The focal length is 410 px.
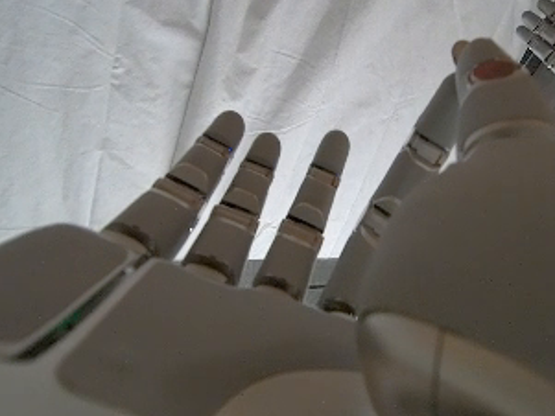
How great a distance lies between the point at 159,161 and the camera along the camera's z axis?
0.78 meters

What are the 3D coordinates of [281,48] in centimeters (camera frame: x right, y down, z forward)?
(1.1, -27.0, 74.0)

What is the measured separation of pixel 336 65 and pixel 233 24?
0.22 meters

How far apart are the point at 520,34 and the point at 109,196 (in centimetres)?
69.7

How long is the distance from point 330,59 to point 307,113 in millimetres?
108

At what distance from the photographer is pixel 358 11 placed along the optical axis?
0.72 metres

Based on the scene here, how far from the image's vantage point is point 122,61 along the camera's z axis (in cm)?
65.2

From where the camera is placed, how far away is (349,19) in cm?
72.6

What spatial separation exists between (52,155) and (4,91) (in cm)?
11.1

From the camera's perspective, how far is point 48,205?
0.74 meters

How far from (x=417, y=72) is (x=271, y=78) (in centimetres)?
34.3

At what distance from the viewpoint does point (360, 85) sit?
2.737 ft

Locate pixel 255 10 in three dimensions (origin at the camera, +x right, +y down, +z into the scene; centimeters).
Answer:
(-3.1, -29.4, 65.3)

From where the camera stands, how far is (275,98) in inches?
31.11

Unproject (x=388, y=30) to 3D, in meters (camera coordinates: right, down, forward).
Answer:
(0.223, -0.328, 0.777)

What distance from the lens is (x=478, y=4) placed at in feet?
2.69

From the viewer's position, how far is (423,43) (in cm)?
82.6
